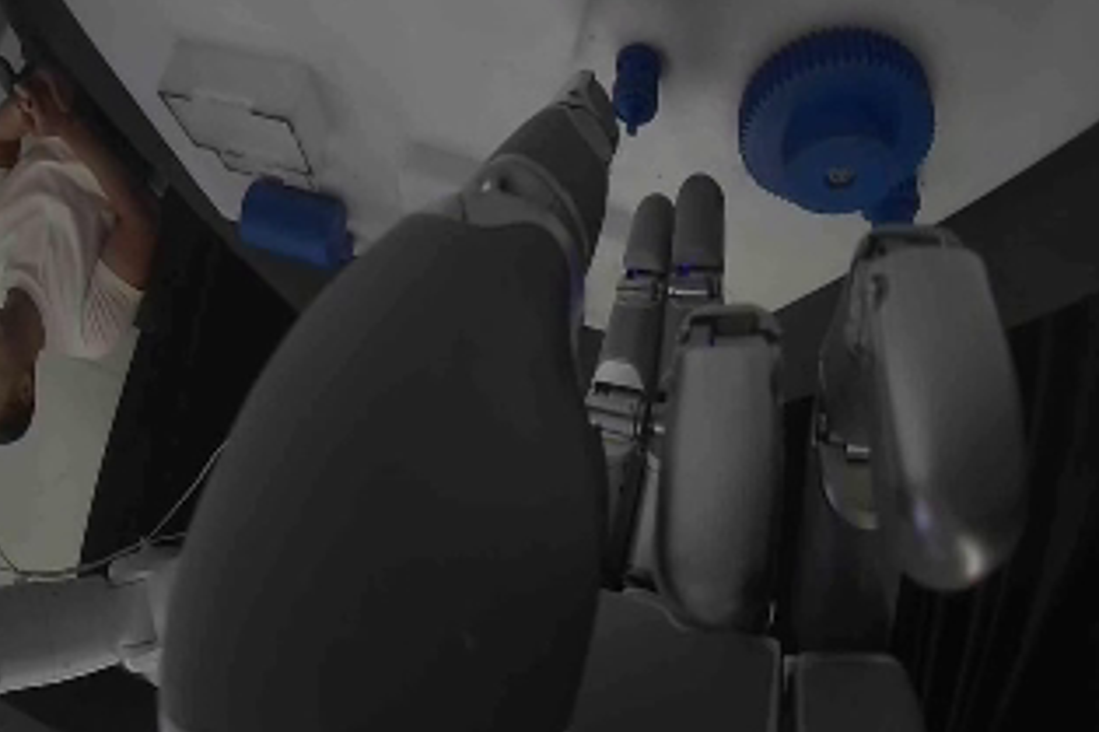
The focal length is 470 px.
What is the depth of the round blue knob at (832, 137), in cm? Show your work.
Physical size ~ 4.9 cm
Edge pixels: (817, 210), (856, 25)
Size in the image = sqrt((856 - 817)**2 + (210 - 25)**2) = 189 px
Distance = focal length * physical size / size in the image = 470 * 4.9 / 189 = 12.2 cm
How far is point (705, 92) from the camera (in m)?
0.14
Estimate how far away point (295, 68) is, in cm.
16.3
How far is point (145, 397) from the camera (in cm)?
103.0
